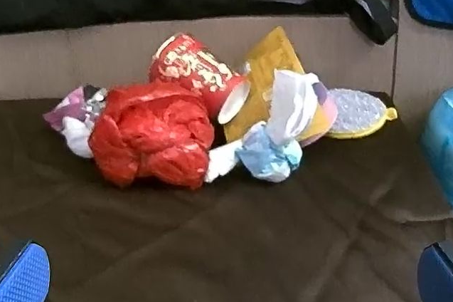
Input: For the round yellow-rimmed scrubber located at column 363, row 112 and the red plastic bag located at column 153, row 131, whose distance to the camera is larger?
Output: round yellow-rimmed scrubber
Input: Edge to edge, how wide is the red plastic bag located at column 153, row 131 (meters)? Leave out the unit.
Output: 0.106
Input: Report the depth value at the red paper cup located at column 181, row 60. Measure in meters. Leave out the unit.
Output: 0.410
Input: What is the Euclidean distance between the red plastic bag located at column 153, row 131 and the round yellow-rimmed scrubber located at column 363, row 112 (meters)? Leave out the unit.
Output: 0.237
